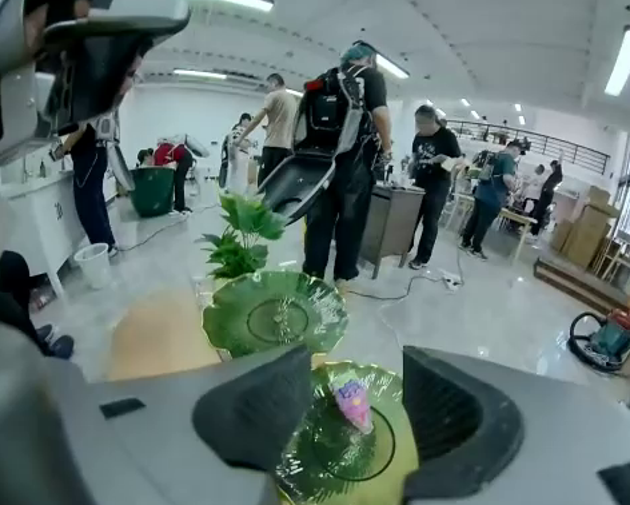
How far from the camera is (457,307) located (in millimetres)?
1348

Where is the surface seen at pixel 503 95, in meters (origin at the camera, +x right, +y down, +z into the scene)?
(3.078, -2.731, 1.953)

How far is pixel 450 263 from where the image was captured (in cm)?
202.3

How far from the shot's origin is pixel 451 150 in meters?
1.360

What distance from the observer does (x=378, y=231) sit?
1502mm

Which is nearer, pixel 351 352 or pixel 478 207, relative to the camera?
pixel 351 352

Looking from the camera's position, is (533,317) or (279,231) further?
(533,317)

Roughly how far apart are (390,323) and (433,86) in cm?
456.8

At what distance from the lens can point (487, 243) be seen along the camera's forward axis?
2.778 metres

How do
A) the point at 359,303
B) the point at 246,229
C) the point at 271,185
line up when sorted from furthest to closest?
the point at 359,303
the point at 271,185
the point at 246,229

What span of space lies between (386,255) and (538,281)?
98.62 inches

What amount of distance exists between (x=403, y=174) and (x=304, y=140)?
821mm

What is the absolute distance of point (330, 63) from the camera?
313.3cm

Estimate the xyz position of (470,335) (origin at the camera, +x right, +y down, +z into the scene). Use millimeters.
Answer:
(1052, 598, 1089)

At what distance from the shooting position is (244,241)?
1.879 ft

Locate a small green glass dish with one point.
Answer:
(325, 470)

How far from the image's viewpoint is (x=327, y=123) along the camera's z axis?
3.131 feet

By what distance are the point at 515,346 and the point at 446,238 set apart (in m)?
2.246
